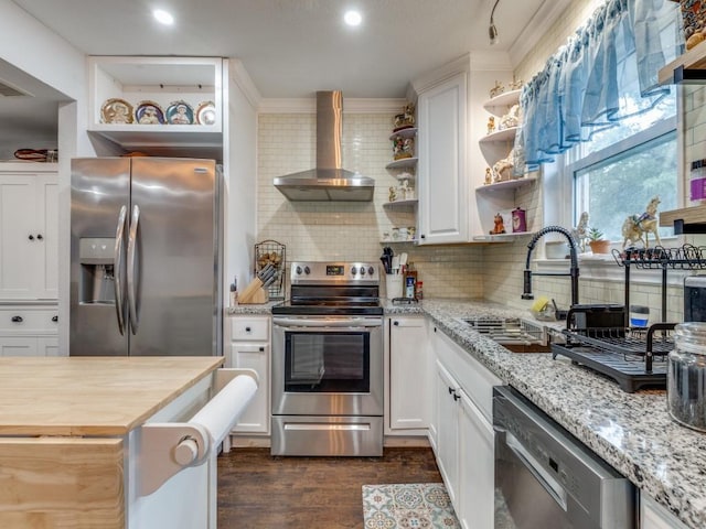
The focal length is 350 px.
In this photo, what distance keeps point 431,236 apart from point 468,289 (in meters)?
0.71

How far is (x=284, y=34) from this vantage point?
2.15 metres

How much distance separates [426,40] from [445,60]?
28 cm

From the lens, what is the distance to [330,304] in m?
2.51

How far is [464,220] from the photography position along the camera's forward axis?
7.88 feet

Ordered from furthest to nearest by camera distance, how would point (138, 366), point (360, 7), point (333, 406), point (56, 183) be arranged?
1. point (56, 183)
2. point (333, 406)
3. point (360, 7)
4. point (138, 366)

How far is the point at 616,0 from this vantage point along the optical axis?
1273 mm

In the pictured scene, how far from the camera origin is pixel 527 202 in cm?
221

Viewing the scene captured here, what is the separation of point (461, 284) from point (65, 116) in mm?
3171

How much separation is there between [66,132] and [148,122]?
49 centimetres

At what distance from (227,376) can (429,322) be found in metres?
1.46

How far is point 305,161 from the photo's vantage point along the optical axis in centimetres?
306

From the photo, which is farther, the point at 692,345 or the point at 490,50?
the point at 490,50

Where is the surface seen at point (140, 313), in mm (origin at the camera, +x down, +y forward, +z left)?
(298, 2092, 1287)

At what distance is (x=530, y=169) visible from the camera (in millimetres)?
1992

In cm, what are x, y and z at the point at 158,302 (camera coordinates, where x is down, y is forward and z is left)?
(23, 210, 118)

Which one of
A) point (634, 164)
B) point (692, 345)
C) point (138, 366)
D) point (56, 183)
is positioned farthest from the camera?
point (56, 183)

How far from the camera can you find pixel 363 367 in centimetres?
230

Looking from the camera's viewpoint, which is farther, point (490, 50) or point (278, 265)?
point (278, 265)

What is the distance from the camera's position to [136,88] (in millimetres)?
2695

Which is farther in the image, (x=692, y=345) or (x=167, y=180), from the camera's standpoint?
(x=167, y=180)

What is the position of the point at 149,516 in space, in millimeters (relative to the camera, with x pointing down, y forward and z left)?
(580, 794, 468)

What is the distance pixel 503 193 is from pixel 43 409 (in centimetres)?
252
